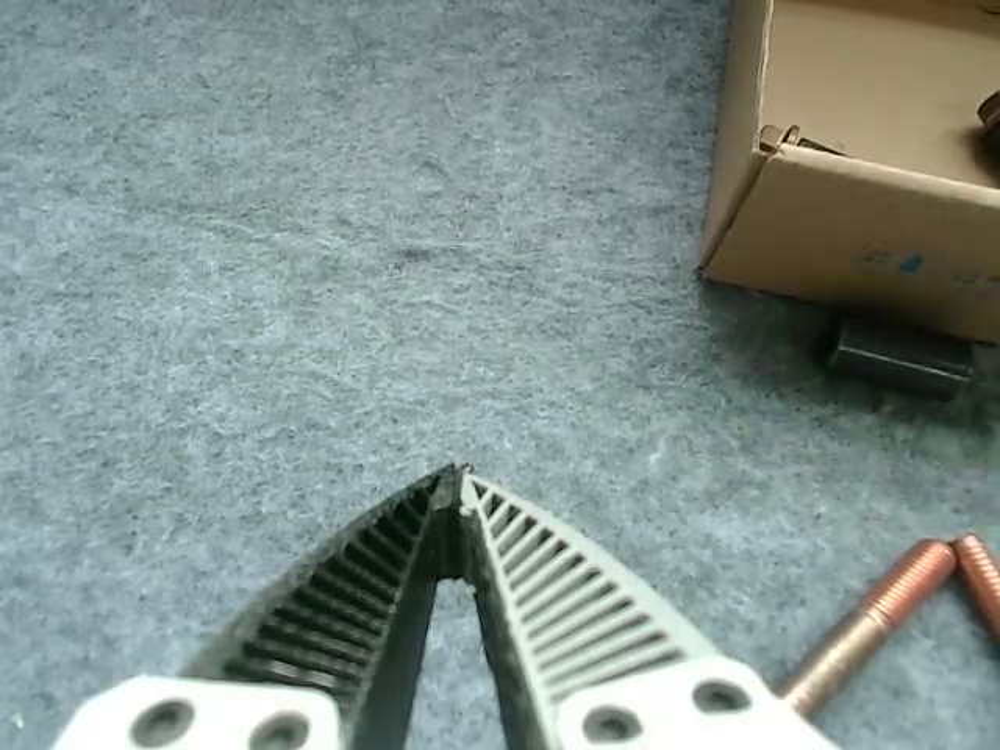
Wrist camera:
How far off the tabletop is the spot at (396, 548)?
0.068 m
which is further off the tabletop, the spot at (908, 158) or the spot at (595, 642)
the spot at (595, 642)
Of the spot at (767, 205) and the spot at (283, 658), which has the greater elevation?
the spot at (283, 658)
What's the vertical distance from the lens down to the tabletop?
0.174 m
